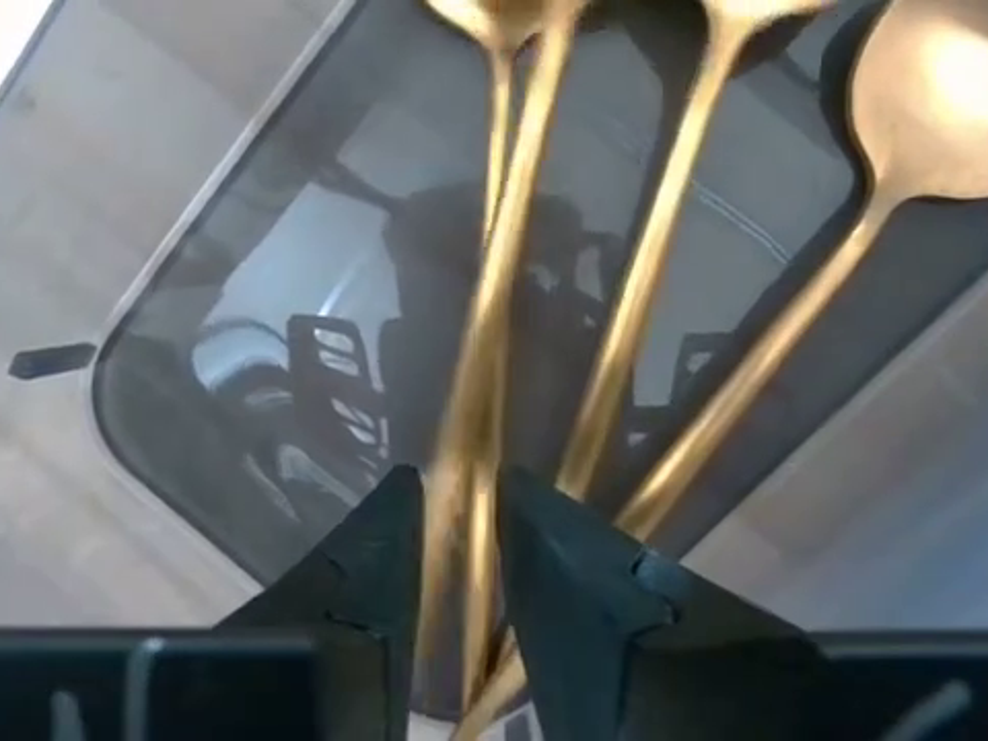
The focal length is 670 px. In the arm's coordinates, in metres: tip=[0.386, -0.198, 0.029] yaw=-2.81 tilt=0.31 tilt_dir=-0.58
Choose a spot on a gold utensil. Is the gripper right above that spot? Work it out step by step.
Gold utensil: pixel (476, 392)
Going straight down, the gripper lands at: (481, 457)
Offset right in the picture ≈ -0.002 m
Offset up in the picture ≈ 0.013 m
Picture right, in the arm's axes = (cos(yaw), sin(yaw)) = (cos(-2.81), sin(-2.81)) = (-0.946, -0.326)
Picture up, in the arm's axes = (-sin(yaw), cos(yaw)) = (0.326, -0.946)
Move = offset right * picture right + offset up * picture up = -0.002 * (-0.946, -0.326) + 0.013 * (0.326, -0.946) = (0.006, -0.012) m
New position = tip + move = (0.386, -0.198) + (0.006, -0.012) = (0.392, -0.210) m
Distance to move = sqrt(0.006^2 + (-0.012)^2) = 0.013 m
Lined up (within 0.02 m)? 0.013 < 0.02, so yes
